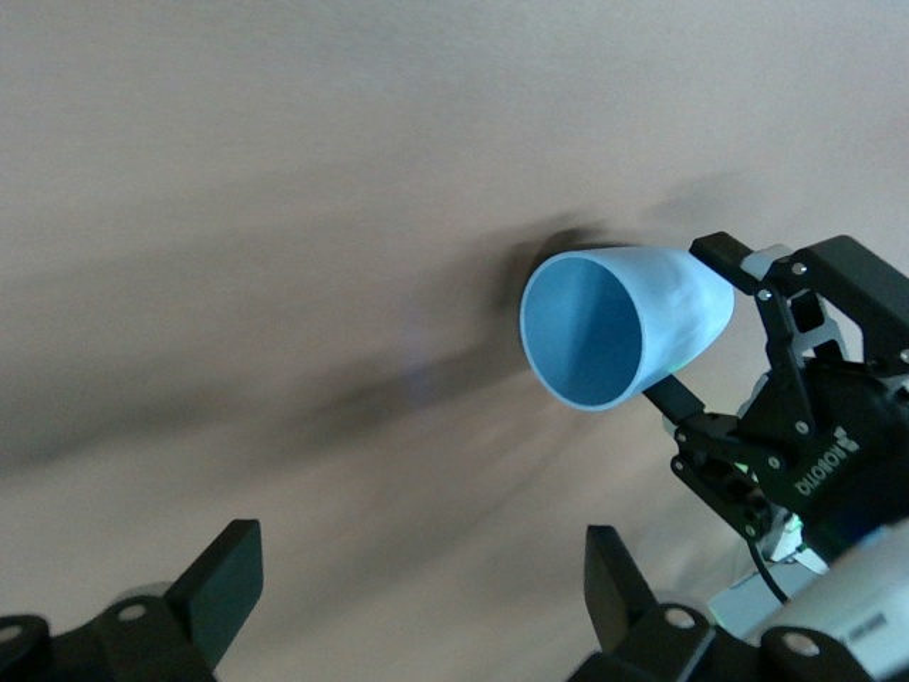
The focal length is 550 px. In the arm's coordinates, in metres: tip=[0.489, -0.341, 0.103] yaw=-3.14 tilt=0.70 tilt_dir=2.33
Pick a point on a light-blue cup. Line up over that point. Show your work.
Light-blue cup: pixel (617, 318)
Where the gripper would land: (308, 373)
Gap right in the picture ≈ 0.168 m
Gap up in the picture ≈ -0.014 m (measured parallel to the ground, though from here the point appears above the landing spot)
Picture right, in the arm's axes = (cos(yaw), sin(yaw)) = (cos(-3.14), sin(-3.14)) = (-1.000, -0.002)
Picture up, in the arm's axes = (-sin(yaw), cos(yaw)) = (0.002, -1.000)
Move = gap right × picture right + gap up × picture up = 0.168 × (-1.000, -0.002) + (-0.014) × (0.002, -1.000) = (-0.168, 0.014) m
Goal = tip + move = (0.489, -0.341) + (-0.168, 0.014) = (0.321, -0.327) m
Distance to move = √((-0.168)² + 0.014²) = 0.169 m
Lined up already (within 0.02 m)? 0.169 ≥ 0.02, so no
